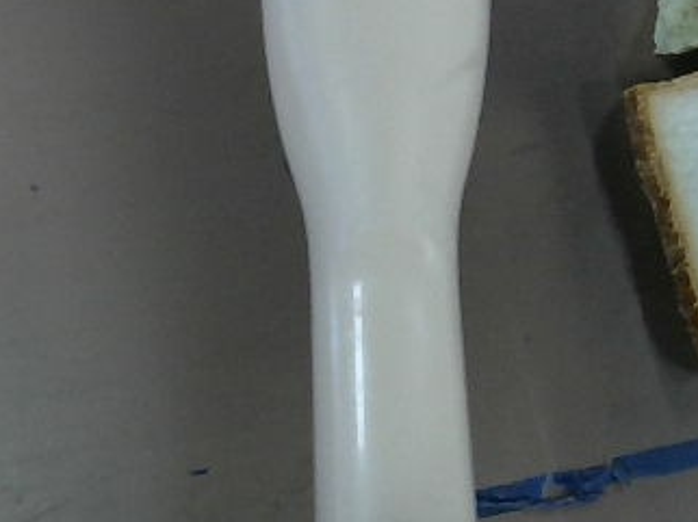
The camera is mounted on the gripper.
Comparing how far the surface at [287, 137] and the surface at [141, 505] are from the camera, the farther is the surface at [141, 505].
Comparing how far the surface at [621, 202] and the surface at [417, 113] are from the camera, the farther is the surface at [621, 202].
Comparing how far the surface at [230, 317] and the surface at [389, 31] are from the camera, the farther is the surface at [230, 317].
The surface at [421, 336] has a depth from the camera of 5.7 inches.
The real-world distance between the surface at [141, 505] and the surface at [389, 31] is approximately 9.7 inches.
